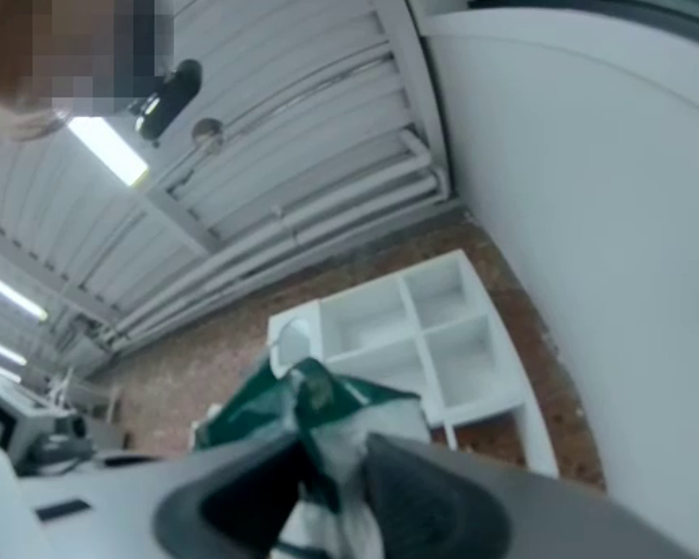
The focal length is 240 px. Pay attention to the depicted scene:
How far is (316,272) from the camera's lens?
1758 mm

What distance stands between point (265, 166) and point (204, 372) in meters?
1.575

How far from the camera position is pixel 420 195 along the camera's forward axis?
1.521 meters

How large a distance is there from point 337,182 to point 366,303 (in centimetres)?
99.9

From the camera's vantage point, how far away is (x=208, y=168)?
148.8cm

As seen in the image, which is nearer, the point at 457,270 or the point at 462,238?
the point at 457,270

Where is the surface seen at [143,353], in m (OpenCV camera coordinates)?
(-2.318, 0.768, 2.150)

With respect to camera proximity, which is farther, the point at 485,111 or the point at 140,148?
the point at 140,148

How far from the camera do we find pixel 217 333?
1794mm

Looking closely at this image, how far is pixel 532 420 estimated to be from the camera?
599mm

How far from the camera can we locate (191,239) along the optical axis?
1633mm

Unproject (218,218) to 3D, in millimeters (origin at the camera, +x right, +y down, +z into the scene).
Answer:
(-1012, -503, 1777)

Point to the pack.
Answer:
(311, 410)

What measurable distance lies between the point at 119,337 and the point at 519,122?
3.606 metres

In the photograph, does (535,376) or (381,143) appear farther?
(381,143)

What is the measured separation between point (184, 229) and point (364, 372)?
1.592 meters

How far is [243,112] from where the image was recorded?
50.82 inches

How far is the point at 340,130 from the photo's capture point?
1498 millimetres
